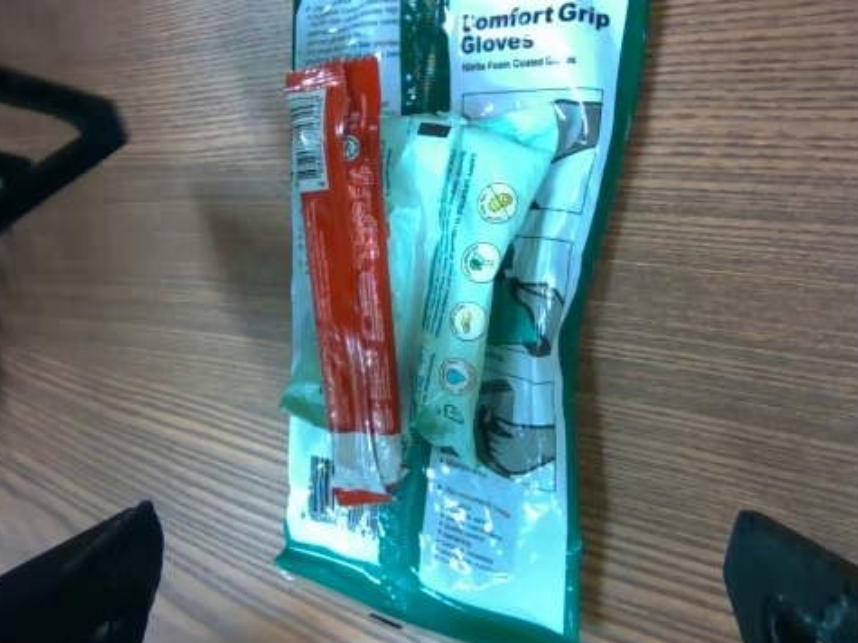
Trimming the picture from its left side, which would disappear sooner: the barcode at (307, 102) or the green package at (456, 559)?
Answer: the barcode
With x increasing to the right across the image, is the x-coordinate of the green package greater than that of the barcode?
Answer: yes
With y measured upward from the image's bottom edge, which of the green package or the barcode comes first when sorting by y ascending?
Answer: the green package
